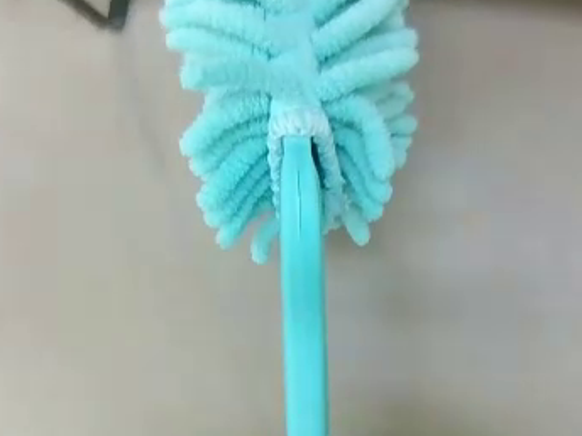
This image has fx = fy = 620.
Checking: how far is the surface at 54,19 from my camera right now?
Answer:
14.0 in
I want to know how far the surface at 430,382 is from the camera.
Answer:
10.2 in
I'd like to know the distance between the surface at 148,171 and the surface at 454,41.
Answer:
6.6 in
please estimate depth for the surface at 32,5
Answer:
14.3 in
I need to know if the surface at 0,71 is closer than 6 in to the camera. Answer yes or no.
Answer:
no
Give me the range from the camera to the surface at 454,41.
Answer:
10.8 in
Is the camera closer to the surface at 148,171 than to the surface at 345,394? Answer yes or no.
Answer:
no
